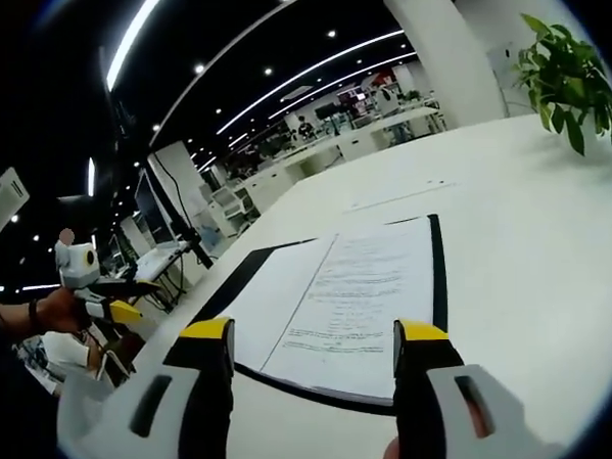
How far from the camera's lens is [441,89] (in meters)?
1.820

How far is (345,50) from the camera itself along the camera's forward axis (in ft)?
11.738

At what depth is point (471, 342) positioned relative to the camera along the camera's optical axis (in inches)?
5.37

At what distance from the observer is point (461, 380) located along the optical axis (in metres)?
0.066

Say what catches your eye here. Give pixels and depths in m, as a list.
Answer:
- printed page [373, 287]: 0.264 m

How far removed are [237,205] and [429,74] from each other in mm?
3469

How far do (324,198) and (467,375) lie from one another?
0.676 metres

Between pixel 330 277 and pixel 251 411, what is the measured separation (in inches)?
8.88

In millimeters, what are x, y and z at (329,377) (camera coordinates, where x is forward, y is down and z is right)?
(177, 147, 23)

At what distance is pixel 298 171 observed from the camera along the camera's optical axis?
3076mm

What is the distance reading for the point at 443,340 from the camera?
10.8cm

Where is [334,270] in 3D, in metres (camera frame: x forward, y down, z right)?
(0.337, 0.065, 0.045)

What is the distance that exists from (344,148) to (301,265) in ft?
7.137

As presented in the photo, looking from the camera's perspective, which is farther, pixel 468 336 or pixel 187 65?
pixel 187 65

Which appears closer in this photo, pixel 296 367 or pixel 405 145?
pixel 296 367

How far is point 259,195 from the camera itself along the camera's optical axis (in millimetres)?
2953

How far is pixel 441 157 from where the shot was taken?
545 mm

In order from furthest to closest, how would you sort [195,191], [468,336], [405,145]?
[195,191] → [405,145] → [468,336]
